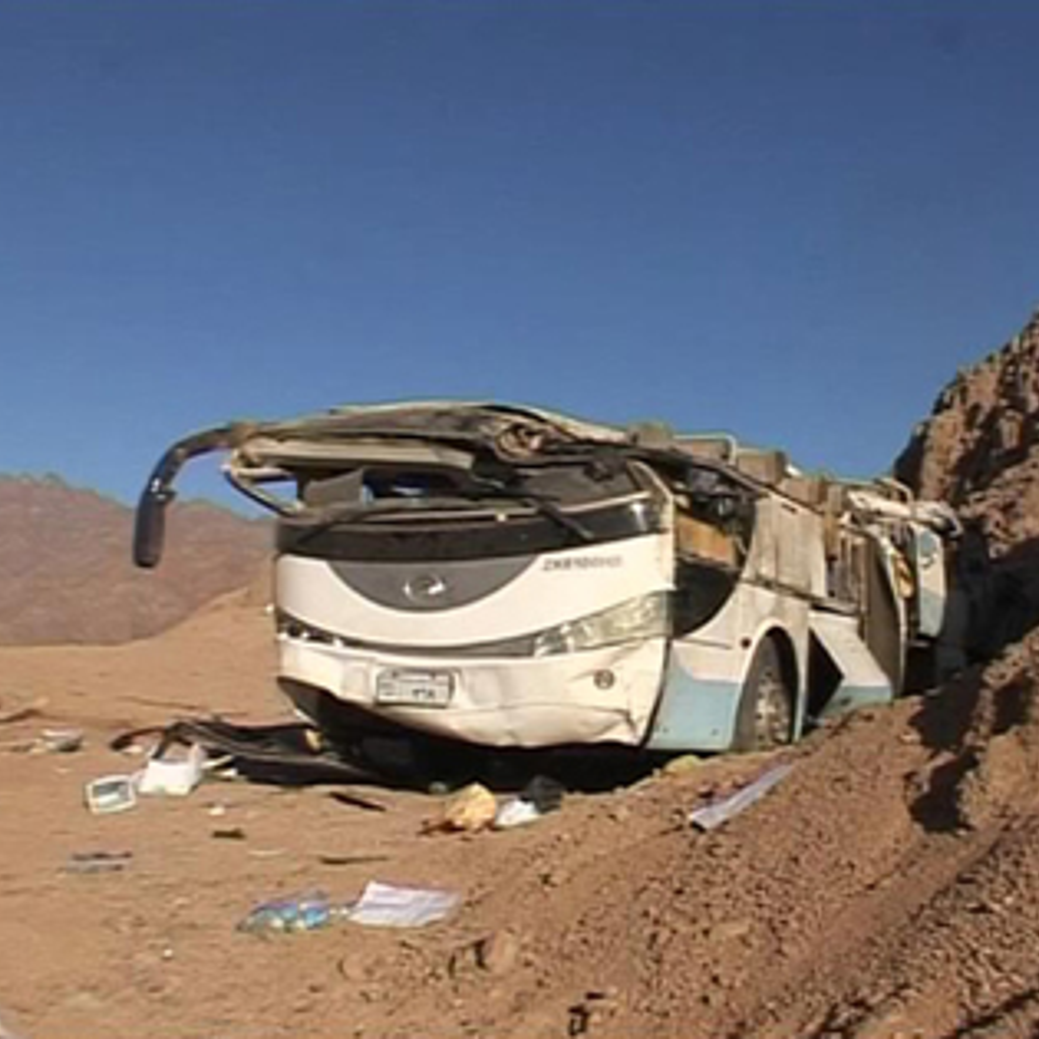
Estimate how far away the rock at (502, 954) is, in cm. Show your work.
Edges: (477, 952), (521, 952)
Physical span ≈ 14.3 cm
Apparent span = 521 - 477 = 44 px
Focal length ≈ 1600 px
Depth = focal length * physical span / apparent span = 1600 * 14.3 / 44 = 520.0 cm
